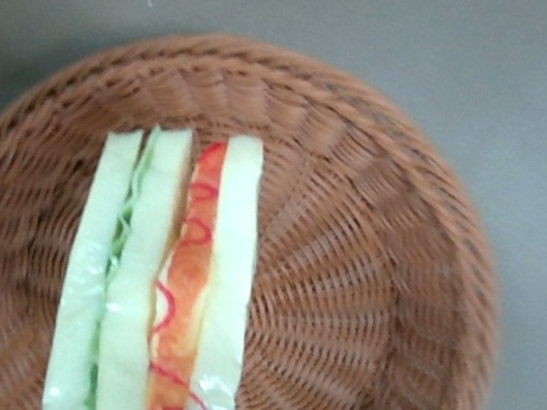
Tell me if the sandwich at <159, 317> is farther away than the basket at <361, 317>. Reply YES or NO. NO
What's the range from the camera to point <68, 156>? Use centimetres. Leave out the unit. 28.3
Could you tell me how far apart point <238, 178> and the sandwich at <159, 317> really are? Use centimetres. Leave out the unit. 4.6
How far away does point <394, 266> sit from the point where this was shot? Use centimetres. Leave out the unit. 30.8
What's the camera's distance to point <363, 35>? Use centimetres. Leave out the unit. 29.7
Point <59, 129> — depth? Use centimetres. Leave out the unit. 26.6
